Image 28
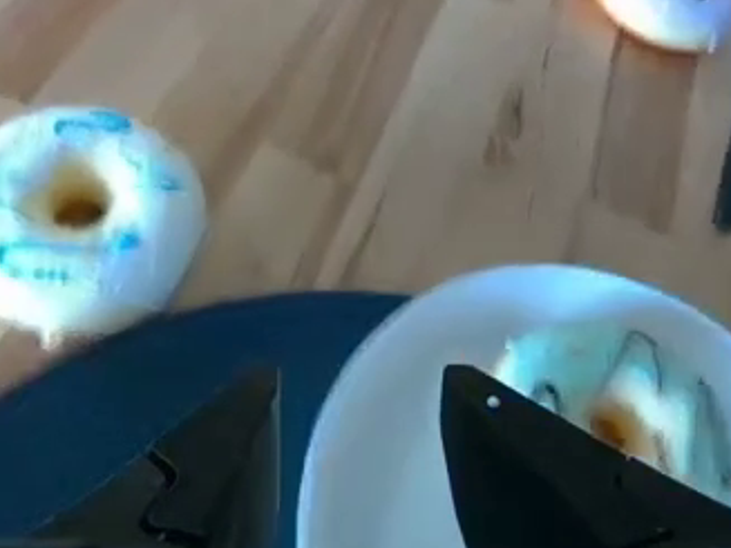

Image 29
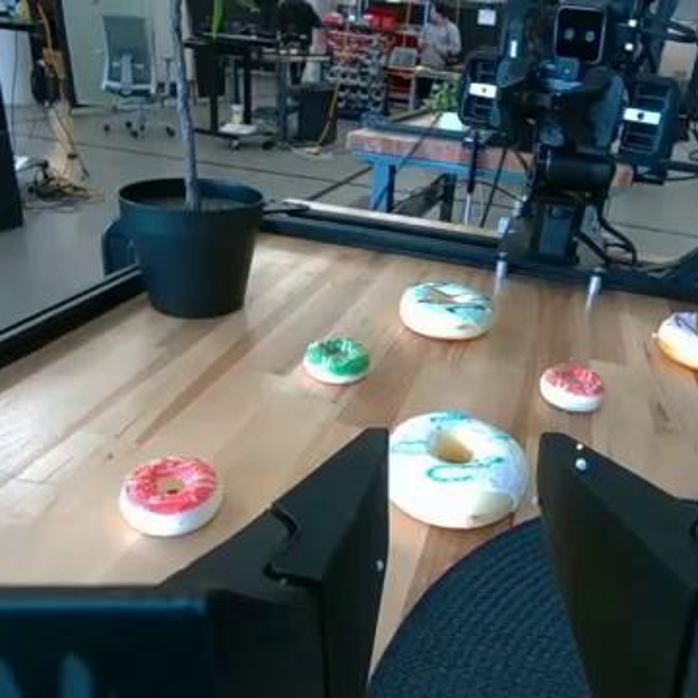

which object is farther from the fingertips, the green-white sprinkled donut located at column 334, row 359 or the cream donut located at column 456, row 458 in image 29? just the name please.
the green-white sprinkled donut
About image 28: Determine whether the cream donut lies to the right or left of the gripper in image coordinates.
left
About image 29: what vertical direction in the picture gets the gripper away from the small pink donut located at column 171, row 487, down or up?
up
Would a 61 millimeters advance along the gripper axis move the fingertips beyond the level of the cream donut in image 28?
no
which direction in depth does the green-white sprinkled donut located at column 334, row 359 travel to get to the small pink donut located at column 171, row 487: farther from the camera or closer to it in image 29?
closer
